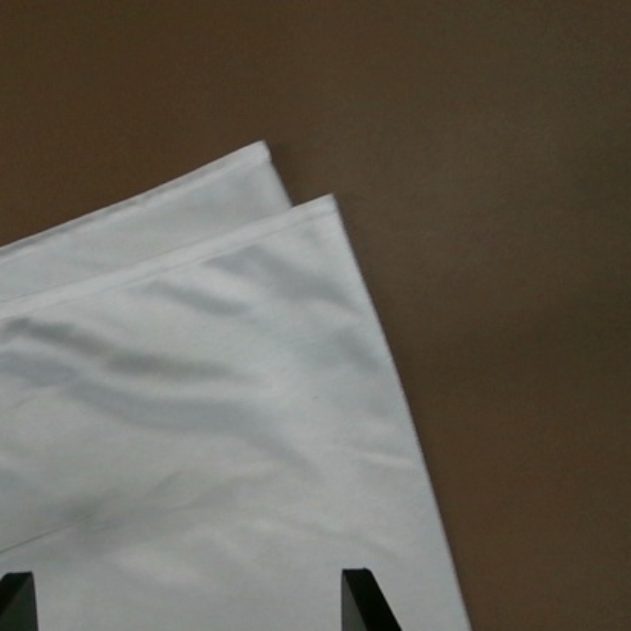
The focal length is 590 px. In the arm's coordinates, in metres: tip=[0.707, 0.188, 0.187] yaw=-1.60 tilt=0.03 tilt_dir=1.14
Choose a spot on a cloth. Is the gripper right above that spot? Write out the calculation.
Cloth: at (170, 434)
Where the gripper would land: (217, 437)
Offset right in the image ≈ -0.028 m
Offset up in the image ≈ 0.002 m
Image right, in the arm's axes = (cos(yaw), sin(yaw)) = (cos(-1.60), sin(-1.60)) = (-0.029, -1.000)
Image up, in the arm's axes = (-sin(yaw), cos(yaw)) = (1.000, -0.029)
Move = offset right × image right + offset up × image up = -0.028 × (-0.029, -1.000) + 0.002 × (1.000, -0.029) = (0.003, 0.028) m
Target = tip + move = (0.707, 0.188) + (0.003, 0.028) = (0.710, 0.216) m
Length of the move = √(0.003² + 0.028²) = 0.028 m
Lined up (within 0.02 m)? 0.028 ≥ 0.02, so no
